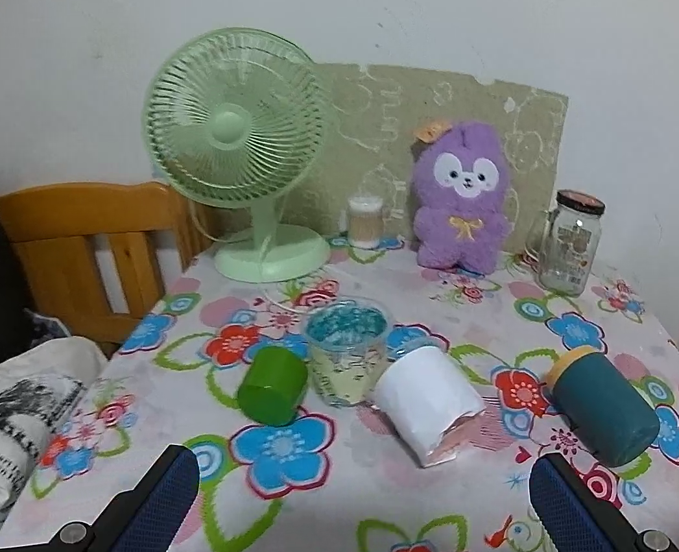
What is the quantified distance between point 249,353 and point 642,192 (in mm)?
698

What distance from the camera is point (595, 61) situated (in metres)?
0.480

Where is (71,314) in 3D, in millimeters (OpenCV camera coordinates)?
(-642, 66, 797)

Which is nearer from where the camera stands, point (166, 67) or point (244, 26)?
point (166, 67)

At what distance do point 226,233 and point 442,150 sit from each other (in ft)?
1.299

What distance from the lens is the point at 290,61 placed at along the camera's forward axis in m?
0.387

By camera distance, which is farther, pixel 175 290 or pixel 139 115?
pixel 139 115

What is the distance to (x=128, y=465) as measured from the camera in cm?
26.8

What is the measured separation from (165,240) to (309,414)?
0.527 meters

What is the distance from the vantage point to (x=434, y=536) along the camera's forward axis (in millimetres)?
221

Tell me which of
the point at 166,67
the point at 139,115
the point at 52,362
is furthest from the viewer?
the point at 139,115

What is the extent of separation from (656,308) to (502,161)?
0.492 meters

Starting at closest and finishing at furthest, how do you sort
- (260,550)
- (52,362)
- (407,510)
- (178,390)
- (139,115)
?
(260,550) → (407,510) → (178,390) → (52,362) → (139,115)

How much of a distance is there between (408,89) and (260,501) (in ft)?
1.866

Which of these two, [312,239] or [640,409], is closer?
[640,409]

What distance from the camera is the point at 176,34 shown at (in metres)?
0.541

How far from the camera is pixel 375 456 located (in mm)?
286

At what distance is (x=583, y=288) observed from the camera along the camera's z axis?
20.06 inches

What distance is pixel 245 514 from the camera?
23.9 centimetres

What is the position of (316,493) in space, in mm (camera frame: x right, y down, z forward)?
(-18, 155, 256)

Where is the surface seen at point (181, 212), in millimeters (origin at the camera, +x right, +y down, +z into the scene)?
(-271, -115, 644)

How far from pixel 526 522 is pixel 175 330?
408 millimetres

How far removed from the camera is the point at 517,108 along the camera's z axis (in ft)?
1.790
